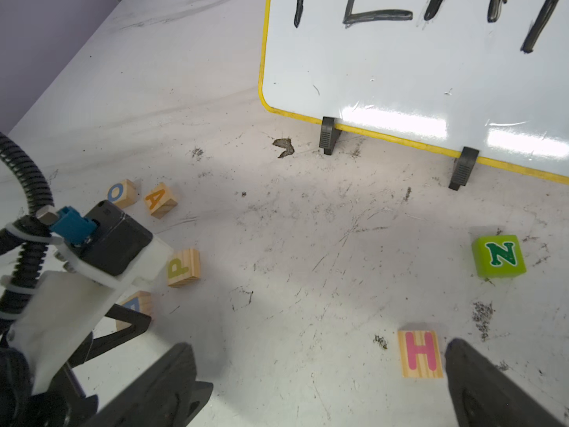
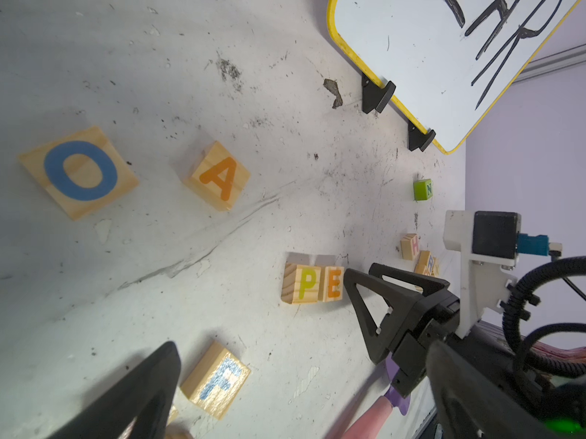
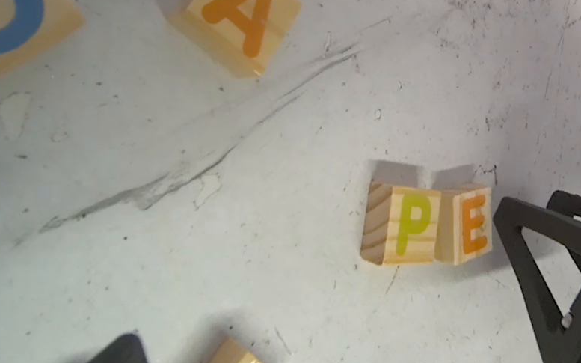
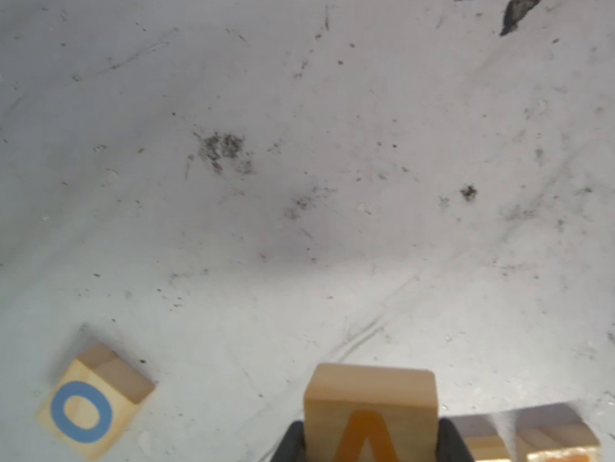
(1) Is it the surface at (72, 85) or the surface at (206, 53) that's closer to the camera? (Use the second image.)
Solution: The surface at (72, 85).
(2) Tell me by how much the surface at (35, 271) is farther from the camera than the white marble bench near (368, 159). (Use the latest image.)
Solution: 31 millimeters.
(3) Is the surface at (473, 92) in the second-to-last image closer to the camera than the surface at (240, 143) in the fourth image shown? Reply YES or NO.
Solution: NO.
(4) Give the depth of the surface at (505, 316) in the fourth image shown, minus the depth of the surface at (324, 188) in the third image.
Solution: -58 millimeters.
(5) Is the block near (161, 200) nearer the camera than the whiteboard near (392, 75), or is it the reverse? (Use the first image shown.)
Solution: The whiteboard.
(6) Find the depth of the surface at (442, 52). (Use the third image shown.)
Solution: 230 millimeters.
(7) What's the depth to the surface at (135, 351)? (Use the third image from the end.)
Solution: 139 millimeters.
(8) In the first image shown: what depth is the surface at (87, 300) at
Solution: 170 millimeters.
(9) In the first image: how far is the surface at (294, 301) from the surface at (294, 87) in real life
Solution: 220 millimeters.
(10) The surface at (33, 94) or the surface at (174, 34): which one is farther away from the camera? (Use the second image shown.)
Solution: The surface at (174, 34).
